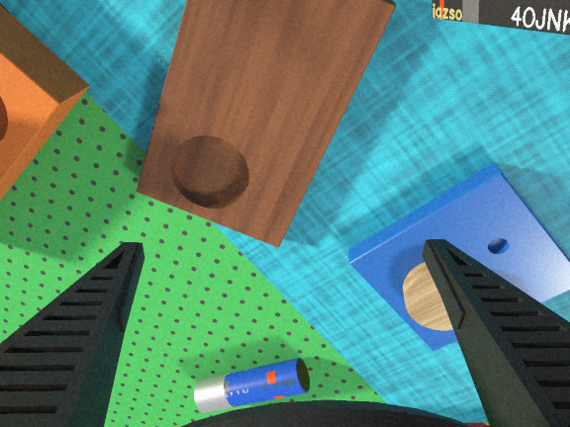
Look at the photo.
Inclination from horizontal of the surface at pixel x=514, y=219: 0 degrees
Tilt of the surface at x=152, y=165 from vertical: 90 degrees
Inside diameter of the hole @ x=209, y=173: 35 millimetres
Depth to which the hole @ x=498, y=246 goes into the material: 3 millimetres
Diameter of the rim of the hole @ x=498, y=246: 8 millimetres
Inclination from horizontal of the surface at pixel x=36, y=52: 90 degrees
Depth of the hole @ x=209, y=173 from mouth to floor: 6 millimetres
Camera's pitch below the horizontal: 58 degrees
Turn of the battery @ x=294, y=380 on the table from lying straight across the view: 25 degrees
